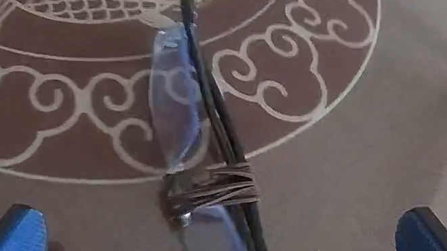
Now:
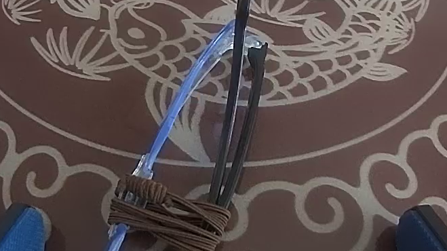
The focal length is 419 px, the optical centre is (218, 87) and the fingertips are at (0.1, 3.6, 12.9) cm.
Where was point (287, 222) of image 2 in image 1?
[21, 95]
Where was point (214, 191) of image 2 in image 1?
out of view
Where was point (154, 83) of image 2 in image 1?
out of view
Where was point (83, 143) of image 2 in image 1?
out of view
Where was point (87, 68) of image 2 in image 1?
out of view
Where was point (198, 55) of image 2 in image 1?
out of view
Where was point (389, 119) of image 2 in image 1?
[138, 53]
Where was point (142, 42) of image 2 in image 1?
out of view
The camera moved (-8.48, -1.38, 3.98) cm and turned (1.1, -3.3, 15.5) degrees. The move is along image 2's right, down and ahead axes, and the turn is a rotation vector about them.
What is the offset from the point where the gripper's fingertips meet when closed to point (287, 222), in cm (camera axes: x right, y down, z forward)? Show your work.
Match in image 1: (21, 95)
Lens distortion: too large to triangulate
Depth ≈ 11.5 cm
Right of the camera ≈ 2.0 cm
Down from the camera ≈ 3.9 cm
From the fingertips = (right, down, depth) - fingertips = (2.0, 3.9, 11.5) - (0.1, 3.6, 12.9) = (1.9, 0.3, -1.4) cm
Would the fingertips close on that exact spot? yes
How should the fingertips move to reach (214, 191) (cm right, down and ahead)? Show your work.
Match in image 1: out of view, so can't triangulate
Depth ≈ 12.0 cm
Right of the camera = (x - centre x) × depth / focal length = (214 - 218) × 12.0 / 419 = -0.1 cm
Down from the camera = (y - centre y) × depth / focal length = (191 - 87) × 12.0 / 419 = 3.0 cm
From the fingertips = (right, down, depth) - fingertips = (-0.1, 3.0, 12.0) - (0.1, 3.6, 12.9) = (-0.2, -0.6, -0.9) cm
Would the fingertips close on that exact spot? yes
